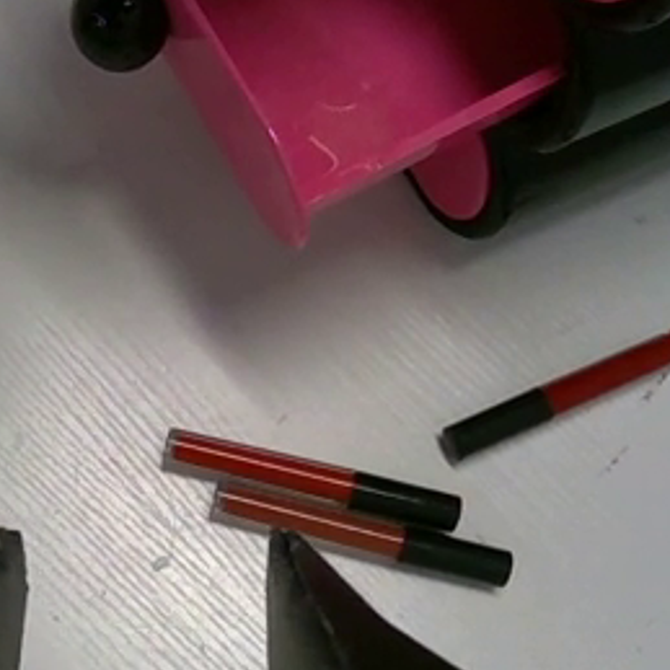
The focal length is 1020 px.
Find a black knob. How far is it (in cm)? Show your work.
Location: (120, 14)
Edges: (73, 19), (166, 19)
Size in the image = 166 - 73 = 93 px
True size ≈ 2.8 cm
Depth = focal length × true size / size in the image = 1020 × 2.8 / 93 = 30.7 cm
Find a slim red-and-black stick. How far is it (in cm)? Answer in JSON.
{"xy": [655, 355], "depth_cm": 37.7}
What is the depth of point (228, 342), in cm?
37.0
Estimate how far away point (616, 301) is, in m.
0.389
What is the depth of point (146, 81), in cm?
39.8
